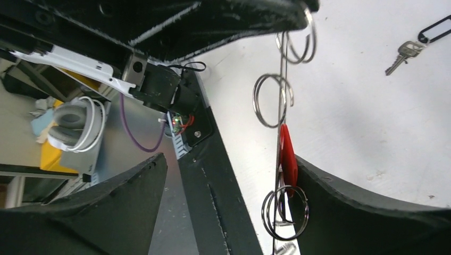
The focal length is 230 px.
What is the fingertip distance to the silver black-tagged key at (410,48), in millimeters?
approx. 326 millimeters

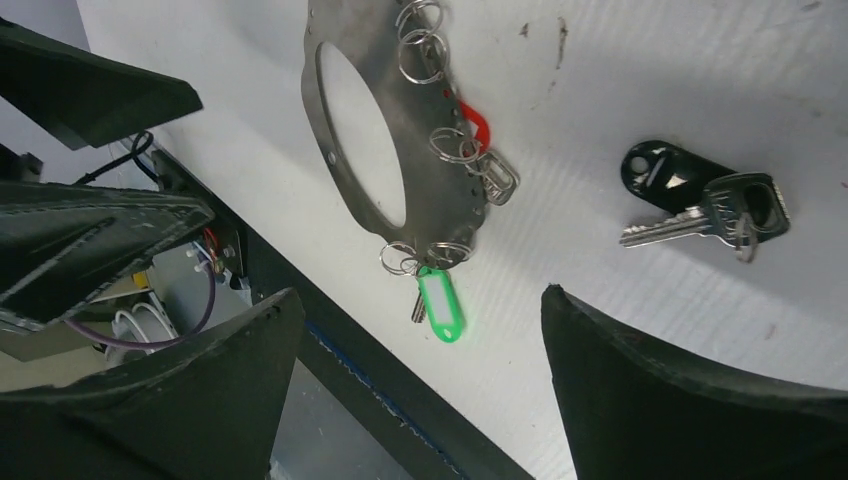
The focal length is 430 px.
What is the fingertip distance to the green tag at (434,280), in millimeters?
approx. 107 millimeters

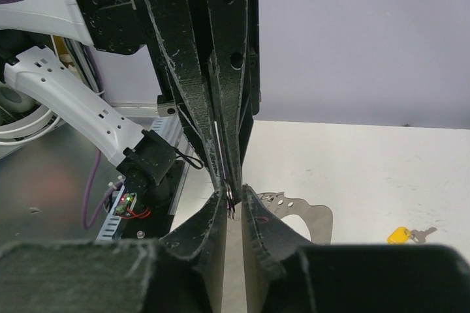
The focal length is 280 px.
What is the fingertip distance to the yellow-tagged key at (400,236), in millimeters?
approx. 448 millimeters

